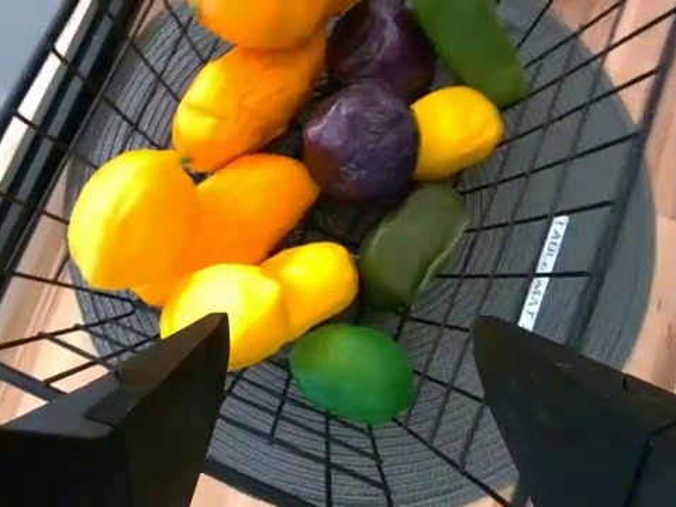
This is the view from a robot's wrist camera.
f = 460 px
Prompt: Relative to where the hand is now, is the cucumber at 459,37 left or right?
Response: right

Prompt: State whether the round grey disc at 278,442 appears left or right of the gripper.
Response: left

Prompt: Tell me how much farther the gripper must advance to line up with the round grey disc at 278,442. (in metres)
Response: about 0.117 metres

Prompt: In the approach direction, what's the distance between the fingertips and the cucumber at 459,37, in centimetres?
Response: about 17.3 centimetres

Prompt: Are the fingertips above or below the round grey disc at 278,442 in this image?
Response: above

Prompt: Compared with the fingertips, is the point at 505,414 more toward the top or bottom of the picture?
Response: bottom

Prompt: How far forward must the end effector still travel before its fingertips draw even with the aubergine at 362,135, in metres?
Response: about 0.130 metres

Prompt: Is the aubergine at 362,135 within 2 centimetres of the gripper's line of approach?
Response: no

